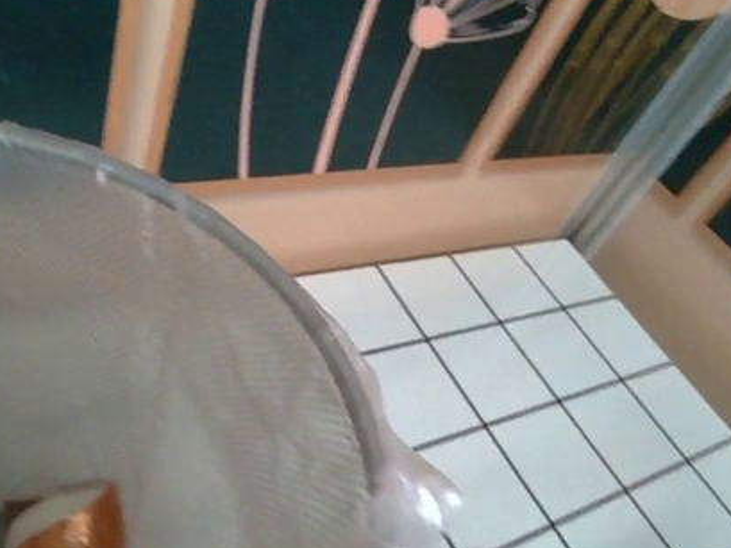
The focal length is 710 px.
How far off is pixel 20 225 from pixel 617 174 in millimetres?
746

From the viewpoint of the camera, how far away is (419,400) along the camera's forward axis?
0.61 metres

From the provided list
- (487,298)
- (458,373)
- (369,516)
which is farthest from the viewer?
(487,298)

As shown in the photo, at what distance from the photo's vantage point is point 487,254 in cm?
80.9

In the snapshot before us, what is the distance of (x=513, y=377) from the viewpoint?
68.3 cm

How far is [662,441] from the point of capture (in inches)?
27.45

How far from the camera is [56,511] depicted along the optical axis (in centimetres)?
32.4

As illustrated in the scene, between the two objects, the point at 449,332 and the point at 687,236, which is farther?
the point at 687,236

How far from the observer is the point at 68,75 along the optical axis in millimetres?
416

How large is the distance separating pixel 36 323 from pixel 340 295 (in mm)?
408

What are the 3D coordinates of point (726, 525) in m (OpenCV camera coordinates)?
(0.331, 0.231, 0.648)

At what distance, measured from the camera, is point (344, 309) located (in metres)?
0.66

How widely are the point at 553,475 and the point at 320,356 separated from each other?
441 millimetres

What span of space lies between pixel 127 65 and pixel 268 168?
0.15m

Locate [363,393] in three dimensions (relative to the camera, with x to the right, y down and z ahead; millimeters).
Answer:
(-1, 38, 225)

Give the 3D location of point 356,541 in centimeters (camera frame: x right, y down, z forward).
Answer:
(-0.2, 7.2, 18.6)

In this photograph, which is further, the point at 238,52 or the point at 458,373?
the point at 458,373

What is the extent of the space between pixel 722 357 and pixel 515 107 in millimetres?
387

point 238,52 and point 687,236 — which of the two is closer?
point 238,52

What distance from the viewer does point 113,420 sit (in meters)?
0.31

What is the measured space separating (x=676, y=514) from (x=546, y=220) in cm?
37.9

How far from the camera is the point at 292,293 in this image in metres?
0.25

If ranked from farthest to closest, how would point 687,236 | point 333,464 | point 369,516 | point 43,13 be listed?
1. point 687,236
2. point 43,13
3. point 333,464
4. point 369,516
